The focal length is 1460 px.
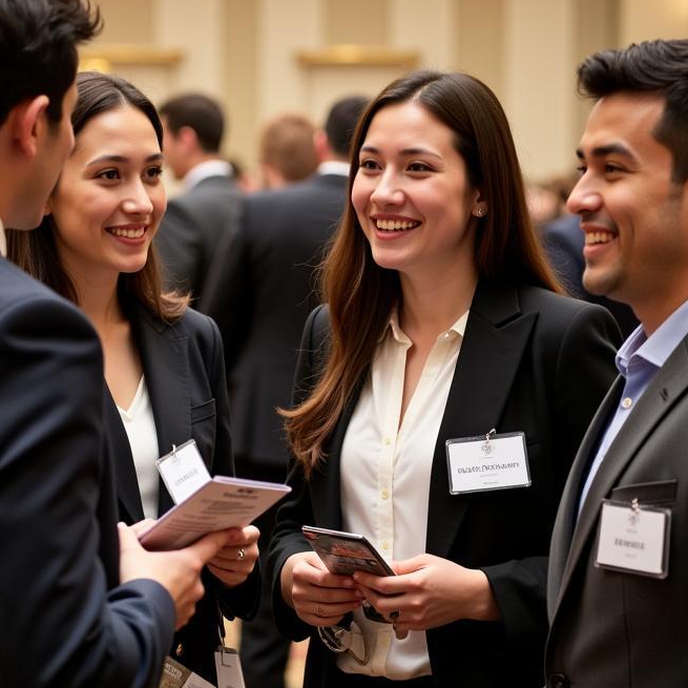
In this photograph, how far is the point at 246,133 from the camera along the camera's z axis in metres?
10.9

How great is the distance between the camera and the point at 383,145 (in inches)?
99.9

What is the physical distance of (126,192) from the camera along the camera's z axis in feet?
8.21

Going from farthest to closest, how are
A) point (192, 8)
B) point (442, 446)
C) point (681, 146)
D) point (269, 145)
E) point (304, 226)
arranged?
point (192, 8)
point (269, 145)
point (304, 226)
point (442, 446)
point (681, 146)

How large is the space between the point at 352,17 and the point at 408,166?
8.61m

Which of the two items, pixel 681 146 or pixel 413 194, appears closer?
pixel 681 146

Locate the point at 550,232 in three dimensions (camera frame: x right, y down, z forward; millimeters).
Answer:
(730, -393, 5227)

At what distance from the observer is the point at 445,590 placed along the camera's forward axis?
7.41 feet

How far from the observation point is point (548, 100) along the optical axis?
10.9 m

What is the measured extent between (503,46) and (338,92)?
49.3 inches

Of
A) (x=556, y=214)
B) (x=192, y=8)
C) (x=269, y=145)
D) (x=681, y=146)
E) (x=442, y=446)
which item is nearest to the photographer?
(x=681, y=146)

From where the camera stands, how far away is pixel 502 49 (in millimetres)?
10873

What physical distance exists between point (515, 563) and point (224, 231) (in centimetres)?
368

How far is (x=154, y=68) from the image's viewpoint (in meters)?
10.8

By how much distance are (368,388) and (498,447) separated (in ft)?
1.07

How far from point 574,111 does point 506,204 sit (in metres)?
8.62

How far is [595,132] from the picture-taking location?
6.75ft

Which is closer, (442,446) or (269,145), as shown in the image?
(442,446)

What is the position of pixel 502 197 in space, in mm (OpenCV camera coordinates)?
(273, -252, 2548)

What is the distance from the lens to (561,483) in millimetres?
2416

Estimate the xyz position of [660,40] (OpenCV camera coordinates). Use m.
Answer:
(0.43, -0.42, 2.04)

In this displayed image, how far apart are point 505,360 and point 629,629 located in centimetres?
71
